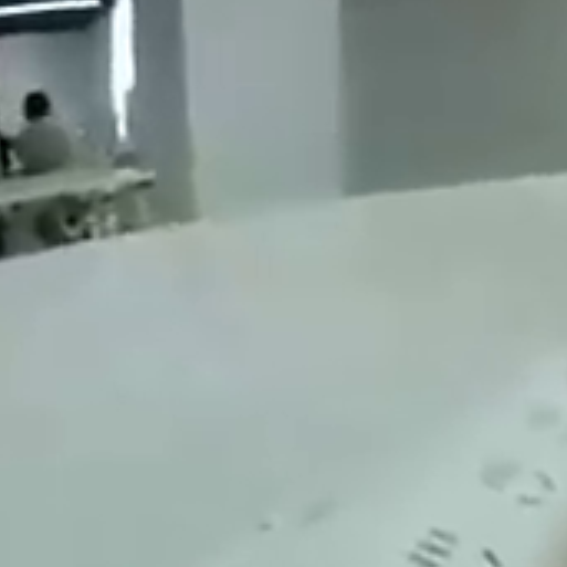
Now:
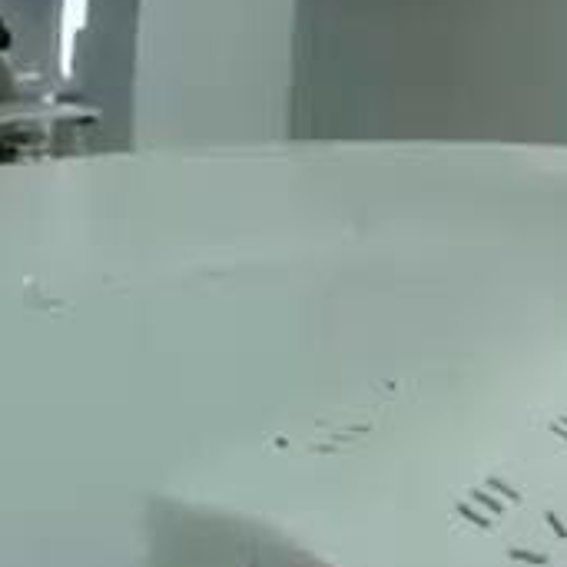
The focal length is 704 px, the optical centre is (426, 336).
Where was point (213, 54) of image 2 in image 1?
[264, 106]
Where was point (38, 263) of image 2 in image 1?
[101, 364]
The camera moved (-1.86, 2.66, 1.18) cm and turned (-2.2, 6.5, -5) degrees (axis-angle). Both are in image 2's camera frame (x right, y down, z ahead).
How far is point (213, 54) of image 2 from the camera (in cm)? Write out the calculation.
In image 1: (264, 106)
Lens distortion: too large to triangulate
Depth ≈ 248.9 cm
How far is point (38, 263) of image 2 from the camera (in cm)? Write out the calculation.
In image 1: (101, 364)
Lens distortion: too large to triangulate
Depth ≈ 37.1 cm
